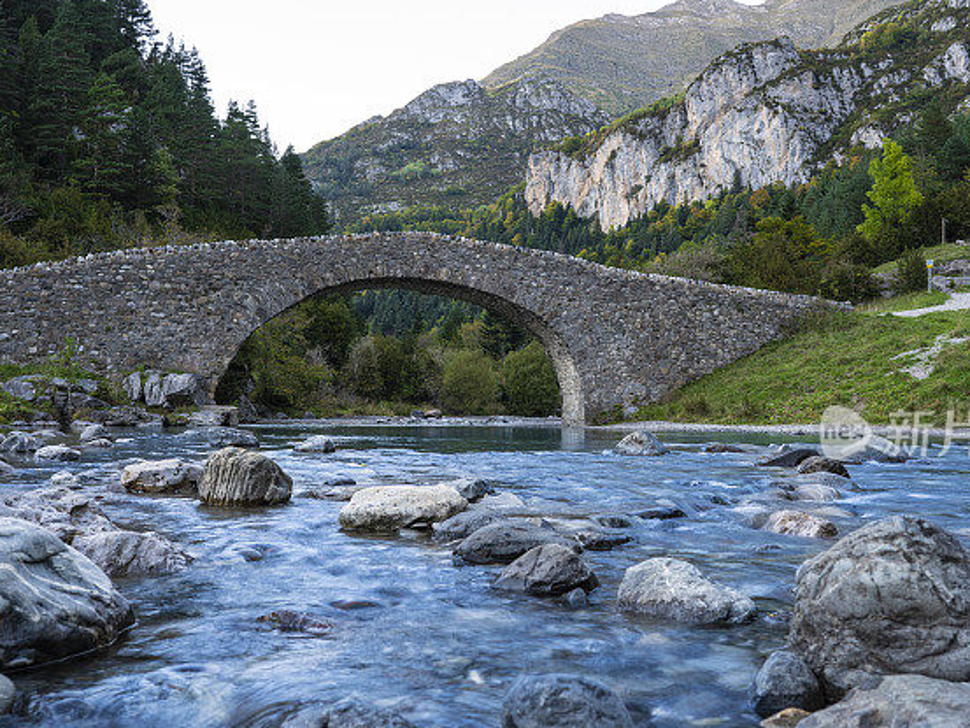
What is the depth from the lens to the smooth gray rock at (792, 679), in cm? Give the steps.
Opposite edges: (752, 693), (823, 693)
Actual span across the view ≈ 28.6 cm
Apparent span = 823 − 752 = 71 px
Focal length ≈ 710 px
Depth = focal length × actual span / apparent span = 710 × 28.6 / 71 = 286.0 cm
